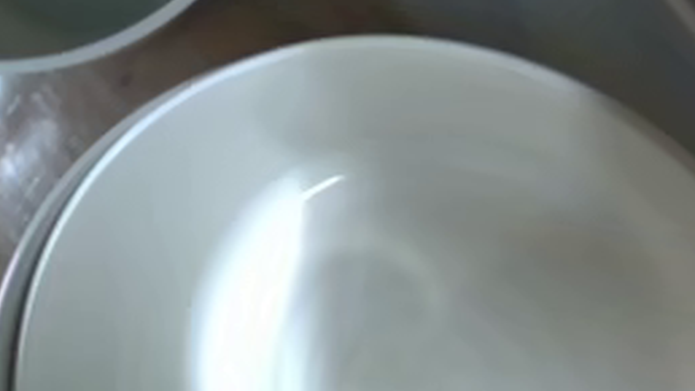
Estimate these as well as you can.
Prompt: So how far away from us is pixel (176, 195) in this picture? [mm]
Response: 155 mm.

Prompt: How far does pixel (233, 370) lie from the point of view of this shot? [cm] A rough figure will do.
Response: 18 cm.

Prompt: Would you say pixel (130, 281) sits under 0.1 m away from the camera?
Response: No.

